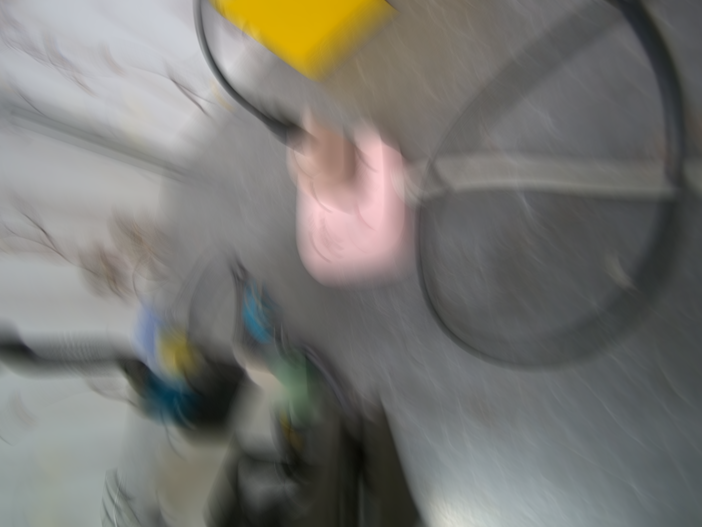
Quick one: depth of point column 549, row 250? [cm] Around 15.6 cm.
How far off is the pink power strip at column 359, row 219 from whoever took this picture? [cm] Close to 21.2 cm.
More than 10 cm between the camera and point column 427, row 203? yes
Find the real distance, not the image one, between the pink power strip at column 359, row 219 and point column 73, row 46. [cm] Close to 66.7 cm.
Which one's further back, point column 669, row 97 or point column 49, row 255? Point column 49, row 255, by depth.
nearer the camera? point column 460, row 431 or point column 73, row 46 That would be point column 460, row 431.
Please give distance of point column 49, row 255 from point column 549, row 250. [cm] approx 89.7 cm
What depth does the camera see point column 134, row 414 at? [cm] That's 70.8 cm.
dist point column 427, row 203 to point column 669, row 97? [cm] I'd say 12.2 cm.
